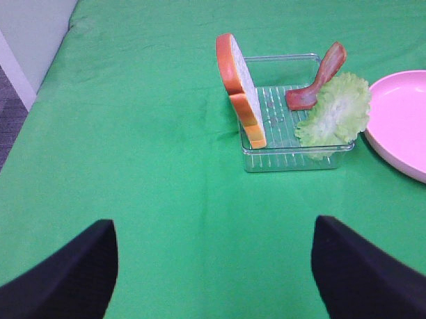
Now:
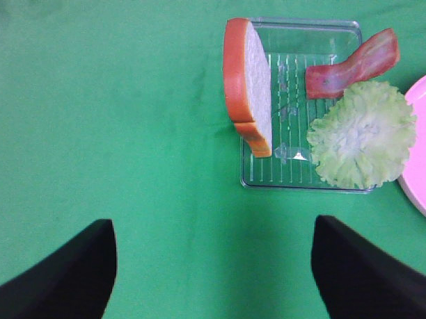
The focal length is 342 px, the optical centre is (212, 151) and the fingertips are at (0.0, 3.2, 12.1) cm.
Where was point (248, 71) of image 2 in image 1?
[235, 60]
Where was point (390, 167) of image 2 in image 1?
[360, 122]
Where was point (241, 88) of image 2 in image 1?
[232, 71]
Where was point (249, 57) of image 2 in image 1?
[235, 54]
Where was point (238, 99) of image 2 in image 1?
[231, 79]
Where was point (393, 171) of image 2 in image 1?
[362, 124]
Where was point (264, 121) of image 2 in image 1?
[254, 101]
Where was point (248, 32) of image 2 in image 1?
[232, 40]
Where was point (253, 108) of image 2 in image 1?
[243, 85]
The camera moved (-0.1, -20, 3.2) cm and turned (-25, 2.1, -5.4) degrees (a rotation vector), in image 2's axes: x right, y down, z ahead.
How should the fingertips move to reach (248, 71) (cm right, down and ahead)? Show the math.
In image 1: (235, 60)
Lens distortion: small
With the camera's turn undone = (235, 60) rotated by (25, -2.1, 5.4) degrees = (245, -131)
Disparity in y = -131 - 71 = -202 px
Pixels from centre = -131 - 151 = -282 px
Depth = (focal length * move down - pixels from centre * move ahead) / disparity = (342 * (-20) - (-282) * 3.2) / (-202) = (-6840 - (-902.4)) / (-202) = -5937.6 / (-202) = 29.4 cm
Right of the camera = (x - centre x) * depth / focal length = (248 - 212) * 29.4 / 342 = 3.1 cm
Down from the camera = (y - centre y) * depth / focal length = (71 - 151) * 29.4 / 342 = -6.9 cm
Offset = (right, down, depth) - fingertips = (3.1, -6.9, 29.4) - (0.0, 3.2, 12.1) = (3.1, -10.1, 17.3) cm
If I closed now, would that point be between the fingertips? no
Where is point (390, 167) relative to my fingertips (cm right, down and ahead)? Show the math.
In image 1: (360, 122)
Lens distortion: small
With the camera's turn undone = (360, 122) rotated by (25, -2.1, 5.4) degrees = (374, -26)
Disparity in y = -26 - 167 = -193 px
Pixels from centre = -26 - 151 = -177 px
Depth = (focal length * move down - pixels from centre * move ahead) / disparity = (342 * (-20) - (-177) * 3.2) / (-193) = (-6840 - (-566.4)) / (-193) = -6273.6 / (-193) = 32.5 cm
Right of the camera: about 16.7 cm
Down from the camera: about 1.5 cm
Offset = (right, down, depth) - fingertips = (16.7, 1.5, 32.5) - (0.0, 3.2, 12.1) = (16.7, -1.7, 20.4) cm
If I closed now, would that point be between the fingertips? no
